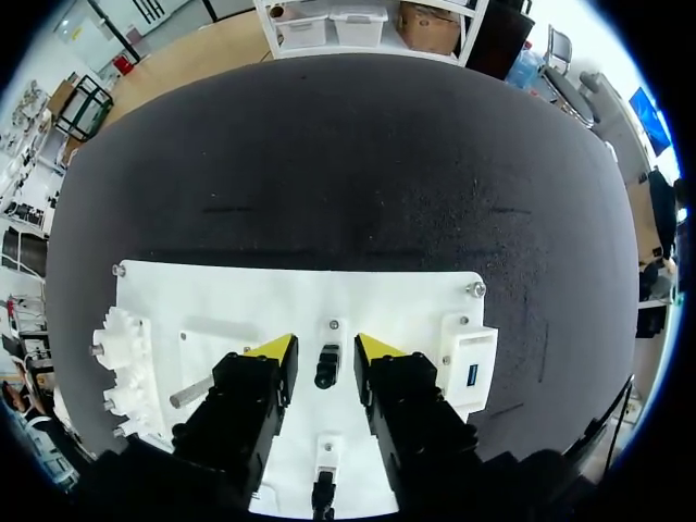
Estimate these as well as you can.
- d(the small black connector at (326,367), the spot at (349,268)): 2.6 inches
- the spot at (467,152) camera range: 5.8 inches
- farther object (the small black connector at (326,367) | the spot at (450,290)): the spot at (450,290)
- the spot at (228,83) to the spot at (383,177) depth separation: 1.1 inches
